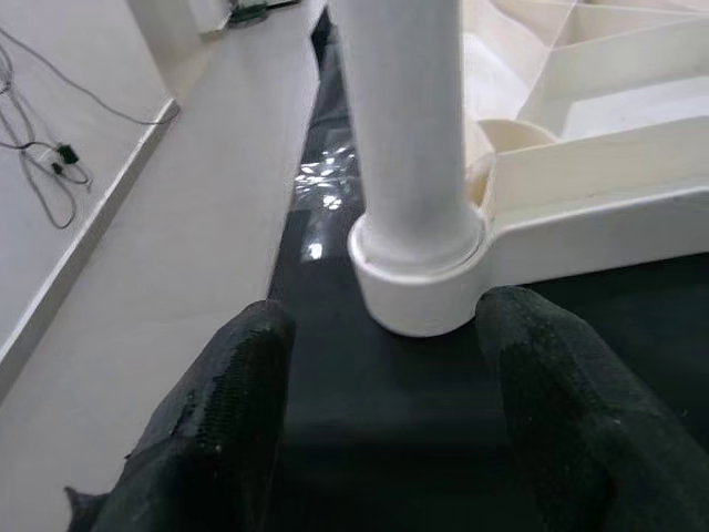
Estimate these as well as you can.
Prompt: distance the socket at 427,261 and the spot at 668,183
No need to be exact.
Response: 123 millimetres

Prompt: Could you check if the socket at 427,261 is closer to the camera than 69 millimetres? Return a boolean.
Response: False

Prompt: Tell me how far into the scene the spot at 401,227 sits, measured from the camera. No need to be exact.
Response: About 157 millimetres from the camera.

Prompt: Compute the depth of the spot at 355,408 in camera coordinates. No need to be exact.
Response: It's roughly 183 millimetres from the lens.

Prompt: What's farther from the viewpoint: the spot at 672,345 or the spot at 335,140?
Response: The spot at 335,140 is the more distant one.

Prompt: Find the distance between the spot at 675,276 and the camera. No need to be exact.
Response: 192 millimetres from the camera.

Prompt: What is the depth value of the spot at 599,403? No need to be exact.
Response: Somewhere near 60 millimetres.

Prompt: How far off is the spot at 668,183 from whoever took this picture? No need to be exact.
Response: About 200 millimetres.

